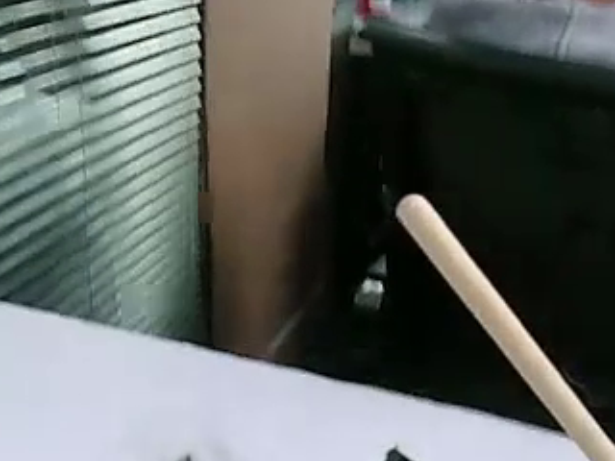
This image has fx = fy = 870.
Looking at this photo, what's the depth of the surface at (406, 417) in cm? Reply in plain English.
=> Somewhere near 47.4 centimetres.
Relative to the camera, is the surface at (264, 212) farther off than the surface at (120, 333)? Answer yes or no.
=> yes
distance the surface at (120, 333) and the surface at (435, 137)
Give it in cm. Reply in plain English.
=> I'd say 31.7 centimetres.
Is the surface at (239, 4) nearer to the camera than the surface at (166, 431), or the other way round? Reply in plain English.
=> The surface at (166, 431).
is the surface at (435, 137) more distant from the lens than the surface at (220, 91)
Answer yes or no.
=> no
